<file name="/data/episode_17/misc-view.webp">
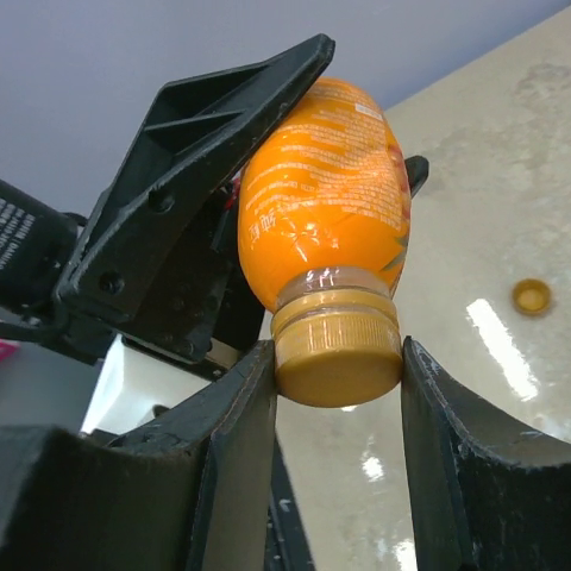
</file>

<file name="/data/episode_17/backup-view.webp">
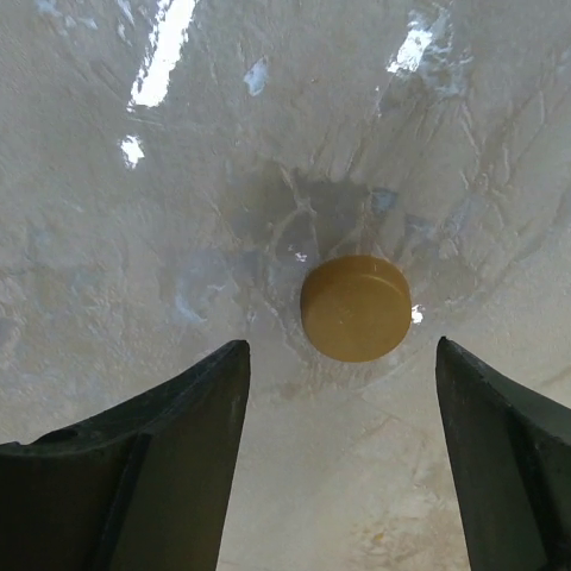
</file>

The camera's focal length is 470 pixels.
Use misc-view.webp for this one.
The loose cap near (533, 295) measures 0.040 m across.
